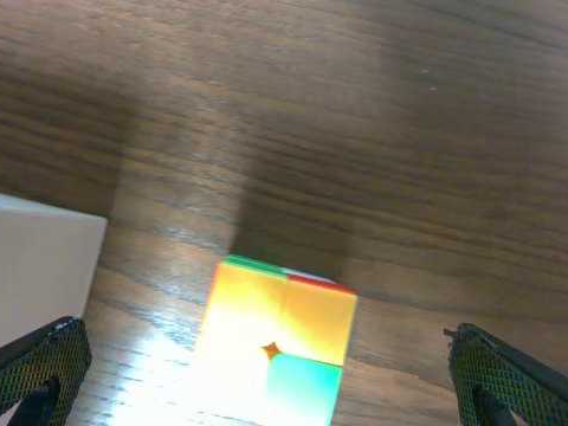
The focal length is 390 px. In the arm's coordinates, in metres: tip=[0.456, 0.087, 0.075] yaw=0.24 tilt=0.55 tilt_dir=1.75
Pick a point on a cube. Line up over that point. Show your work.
Cube: pixel (279, 337)
Where the gripper would land: (260, 327)
Error right in the image ~ 0.006 m
Error up in the image ~ -0.004 m
Image right, in the arm's axes = (cos(yaw), sin(yaw)) = (cos(0.24), sin(0.24)) = (0.971, 0.238)
Image up, in the arm's axes = (-sin(yaw), cos(yaw)) = (-0.238, 0.971)
Move = error right * image right + error up * image up = 0.006 * (0.971, 0.238) + (-0.004) * (-0.238, 0.971) = (0.007, -0.002) m
New position = tip + move = (0.456, 0.087) + (0.007, -0.002) = (0.463, 0.085) m
Length of the move = sqrt(0.007**2 + (-0.002)**2) = 0.007 m
Lined up to begin with (within 0.02 m)? 0.007 < 0.02, so yes
